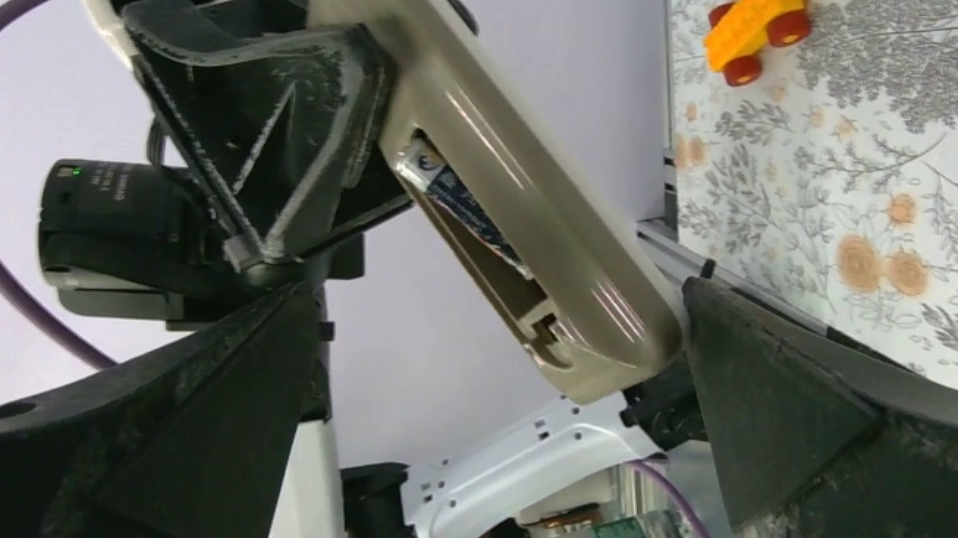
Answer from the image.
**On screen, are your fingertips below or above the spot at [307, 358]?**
Above

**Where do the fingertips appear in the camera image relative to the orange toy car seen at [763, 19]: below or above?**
Below

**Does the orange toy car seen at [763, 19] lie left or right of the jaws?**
Right

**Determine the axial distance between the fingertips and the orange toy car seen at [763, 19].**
Approx. 30.6 centimeters

